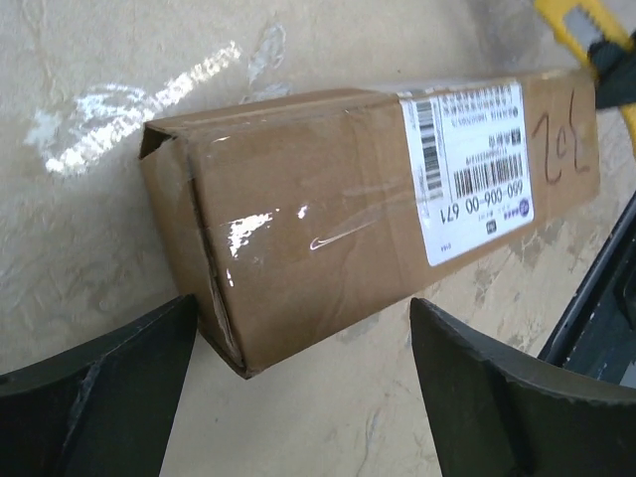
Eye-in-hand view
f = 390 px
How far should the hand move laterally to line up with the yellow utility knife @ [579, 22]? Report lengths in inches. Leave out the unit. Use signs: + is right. 5.8
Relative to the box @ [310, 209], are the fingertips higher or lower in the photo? Lower.
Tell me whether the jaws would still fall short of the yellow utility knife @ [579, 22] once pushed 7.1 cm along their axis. Yes.
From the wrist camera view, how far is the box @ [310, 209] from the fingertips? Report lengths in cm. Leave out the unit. 4.3
